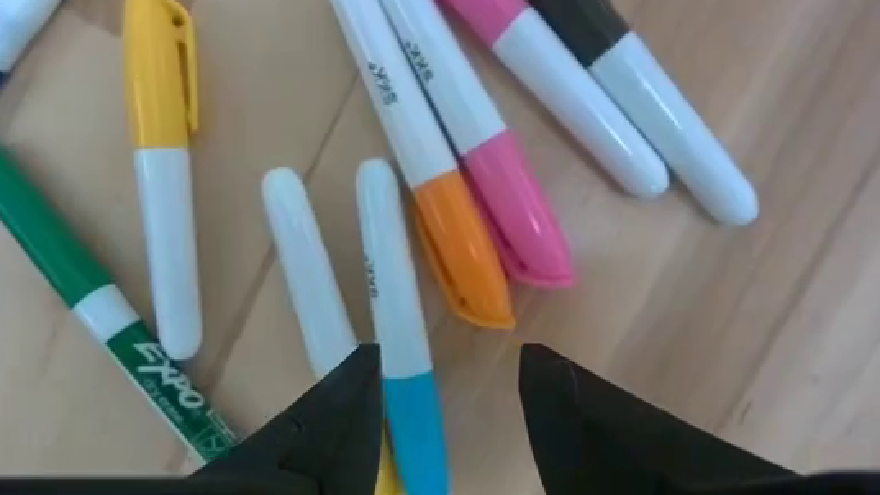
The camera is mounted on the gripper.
If this picture were rotated 90 degrees clockwise, which of the green marker at pixel (94,299) or the yellow marker at pixel (159,27) would be further left?
Answer:
the green marker
From the viewpoint of someone standing in front of the camera but facing away from the lens, on which side, right or left, does the blue-capped marker at pixel (410,390) sit relative to the green marker at pixel (94,299)?
Answer:
right
Which side of the green marker at pixel (94,299) is the inner side, facing the blue-capped marker at pixel (410,390), in the image, right or left?
Answer:
right
Would the centre of the photo get closer to the yellow marker at pixel (159,27) if the yellow marker at pixel (159,27) were nudged slightly leftward?
Answer:
no
When a scanner sweeps this picture from top to bottom, does it reach the green marker at pixel (94,299) earlier than the yellow marker at pixel (159,27)?
Answer:
no
